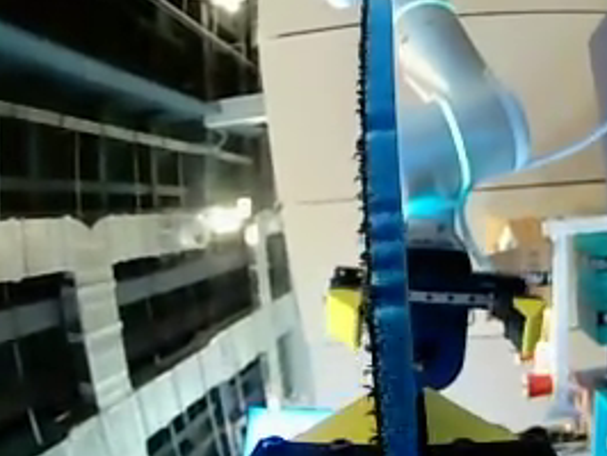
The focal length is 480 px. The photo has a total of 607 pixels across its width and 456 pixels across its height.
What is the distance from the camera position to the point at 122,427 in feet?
17.116

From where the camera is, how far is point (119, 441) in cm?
514.2

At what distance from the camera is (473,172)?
462 millimetres

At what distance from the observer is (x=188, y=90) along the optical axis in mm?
7133

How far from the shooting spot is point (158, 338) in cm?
650.3

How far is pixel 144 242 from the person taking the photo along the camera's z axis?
620.6 centimetres

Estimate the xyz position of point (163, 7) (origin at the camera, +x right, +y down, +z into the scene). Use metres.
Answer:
(-2.191, -3.145, 6.386)

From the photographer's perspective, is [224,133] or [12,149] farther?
[224,133]

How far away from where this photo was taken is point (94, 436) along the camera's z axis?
4778 millimetres

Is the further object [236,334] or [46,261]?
[236,334]

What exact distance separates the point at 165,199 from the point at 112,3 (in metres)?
2.947

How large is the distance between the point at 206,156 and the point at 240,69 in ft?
5.603

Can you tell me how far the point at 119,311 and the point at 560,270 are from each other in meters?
5.427

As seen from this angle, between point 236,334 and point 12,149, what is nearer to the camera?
point 12,149

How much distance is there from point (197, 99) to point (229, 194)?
1.871m

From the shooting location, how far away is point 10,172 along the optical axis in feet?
14.734

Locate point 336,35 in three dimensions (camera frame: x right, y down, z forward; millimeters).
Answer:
(127, -875, 2076)

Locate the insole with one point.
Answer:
[382, 286]
